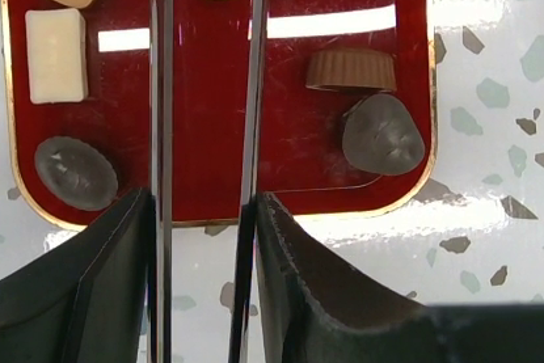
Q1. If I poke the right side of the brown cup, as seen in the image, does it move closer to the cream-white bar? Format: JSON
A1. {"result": "yes"}

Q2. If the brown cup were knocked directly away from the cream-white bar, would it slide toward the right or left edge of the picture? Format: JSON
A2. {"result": "right"}

